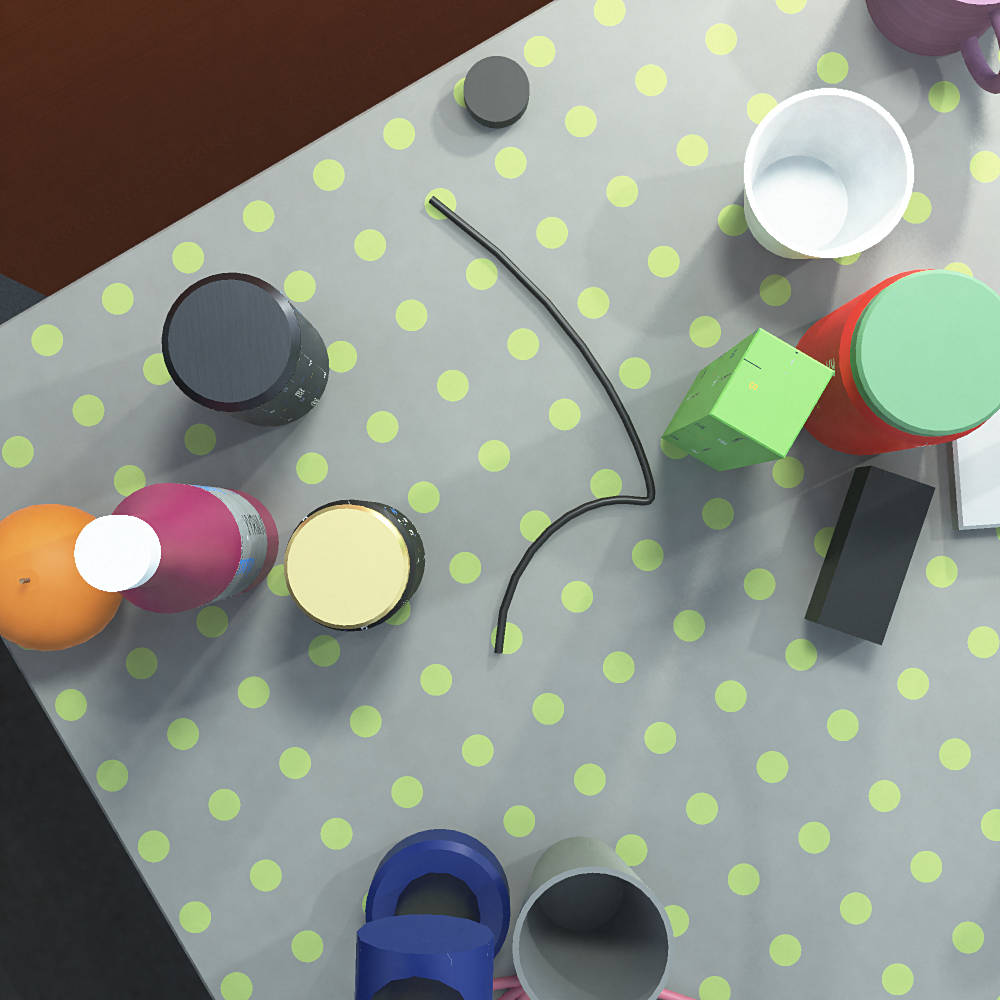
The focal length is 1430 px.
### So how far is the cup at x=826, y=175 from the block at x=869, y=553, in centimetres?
21.1

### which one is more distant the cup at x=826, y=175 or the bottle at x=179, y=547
cup

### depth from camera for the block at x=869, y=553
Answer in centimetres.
76.2

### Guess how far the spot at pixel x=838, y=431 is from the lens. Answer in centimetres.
73.4

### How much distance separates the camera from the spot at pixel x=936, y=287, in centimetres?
65.1

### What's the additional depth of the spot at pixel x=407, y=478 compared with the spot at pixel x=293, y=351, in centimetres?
12.0

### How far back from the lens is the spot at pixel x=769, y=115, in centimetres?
72.2

